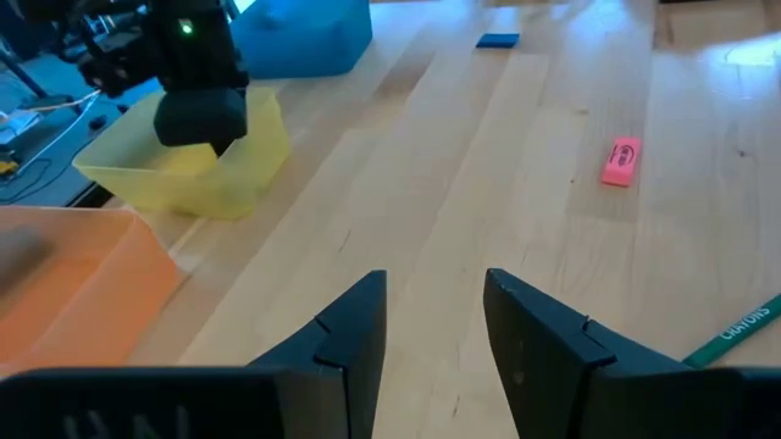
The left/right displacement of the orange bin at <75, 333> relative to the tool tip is 22.8 centimetres left.
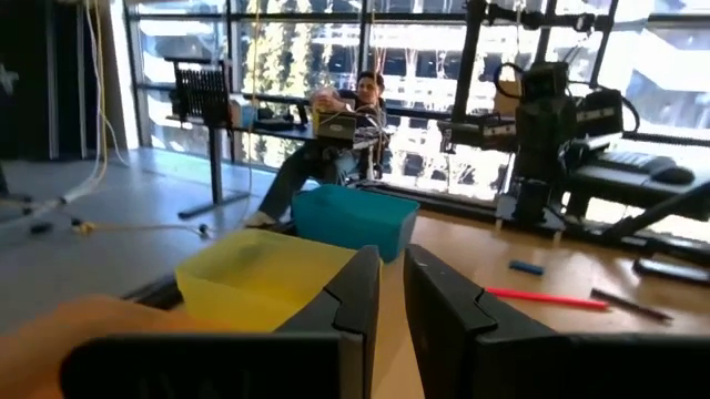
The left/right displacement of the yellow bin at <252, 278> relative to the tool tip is 14.6 centimetres left.
